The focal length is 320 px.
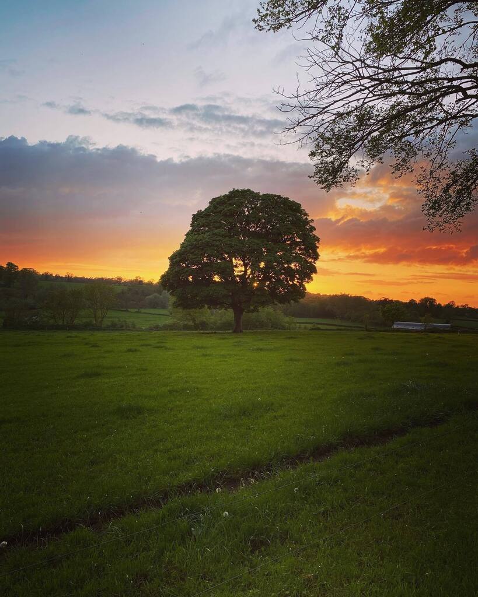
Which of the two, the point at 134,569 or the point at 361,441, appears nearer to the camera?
the point at 134,569

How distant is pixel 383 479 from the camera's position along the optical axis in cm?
634

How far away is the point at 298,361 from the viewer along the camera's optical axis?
19859 mm

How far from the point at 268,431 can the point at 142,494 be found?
388 centimetres

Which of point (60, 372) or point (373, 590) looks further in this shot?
point (60, 372)

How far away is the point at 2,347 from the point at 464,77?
111 ft

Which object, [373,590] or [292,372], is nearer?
[373,590]

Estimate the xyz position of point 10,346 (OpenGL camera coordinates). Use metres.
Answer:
(-20.14, -4.19, -27.84)

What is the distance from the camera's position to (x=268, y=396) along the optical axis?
39.7 feet

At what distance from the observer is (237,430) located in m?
8.97

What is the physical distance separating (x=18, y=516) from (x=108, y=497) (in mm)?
1395

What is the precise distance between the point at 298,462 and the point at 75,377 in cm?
1272

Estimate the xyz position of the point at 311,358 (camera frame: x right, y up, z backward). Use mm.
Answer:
(4774, -3946, -20859)

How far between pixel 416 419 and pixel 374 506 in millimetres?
5586

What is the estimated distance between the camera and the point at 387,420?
379 inches

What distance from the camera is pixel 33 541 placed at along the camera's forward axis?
16.3 feet

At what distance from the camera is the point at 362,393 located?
1226 cm

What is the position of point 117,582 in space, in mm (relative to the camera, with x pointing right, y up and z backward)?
(-1549, -3613, -4016)

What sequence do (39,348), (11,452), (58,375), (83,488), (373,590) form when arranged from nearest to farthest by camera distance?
(373,590) → (83,488) → (11,452) → (58,375) → (39,348)

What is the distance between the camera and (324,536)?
15.6ft

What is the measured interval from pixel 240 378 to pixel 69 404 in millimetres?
7272

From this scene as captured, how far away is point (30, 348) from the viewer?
26.7 metres

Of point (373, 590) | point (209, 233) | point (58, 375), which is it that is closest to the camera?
point (373, 590)
